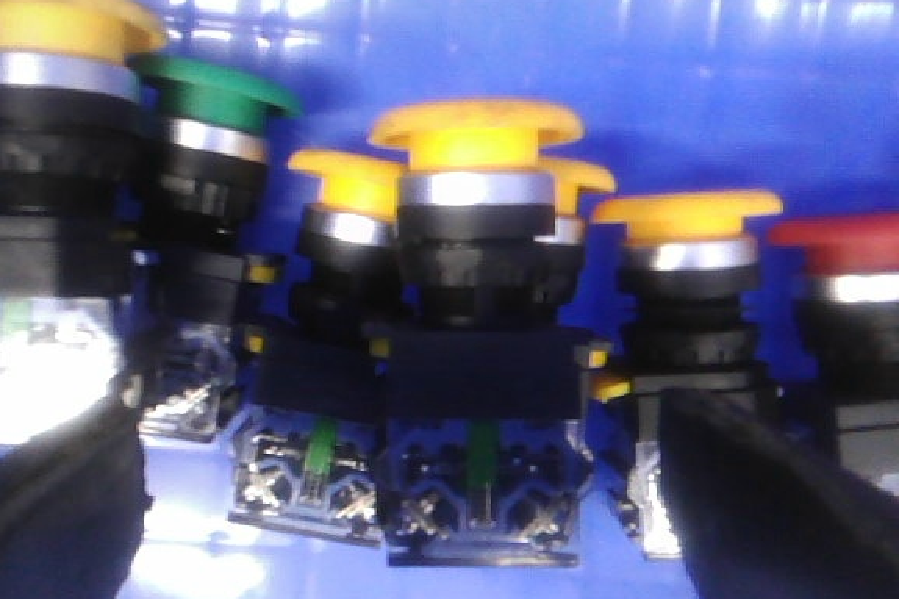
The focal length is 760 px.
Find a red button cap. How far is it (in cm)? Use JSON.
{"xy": [845, 233], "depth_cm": 15.8}
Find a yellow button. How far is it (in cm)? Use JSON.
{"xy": [474, 124], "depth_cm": 13.0}
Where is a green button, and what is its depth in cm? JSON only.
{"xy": [219, 93], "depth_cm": 15.7}
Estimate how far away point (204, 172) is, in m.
0.157
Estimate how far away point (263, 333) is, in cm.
16.2
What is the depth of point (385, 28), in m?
0.191
